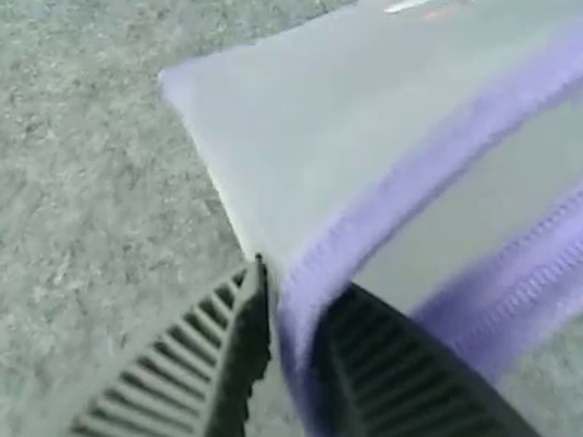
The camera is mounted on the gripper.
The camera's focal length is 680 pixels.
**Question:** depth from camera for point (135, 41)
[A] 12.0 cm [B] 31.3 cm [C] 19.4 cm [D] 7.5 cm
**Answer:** B

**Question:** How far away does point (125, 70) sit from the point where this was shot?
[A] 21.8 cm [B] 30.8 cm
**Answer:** B

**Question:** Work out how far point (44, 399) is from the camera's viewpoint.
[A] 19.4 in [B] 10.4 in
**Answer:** B

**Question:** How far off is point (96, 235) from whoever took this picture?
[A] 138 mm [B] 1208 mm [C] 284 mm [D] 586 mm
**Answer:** C

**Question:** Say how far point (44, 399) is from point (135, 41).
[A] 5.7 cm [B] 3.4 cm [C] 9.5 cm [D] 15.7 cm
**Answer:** D

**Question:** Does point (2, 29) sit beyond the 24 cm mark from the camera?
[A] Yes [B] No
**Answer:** A

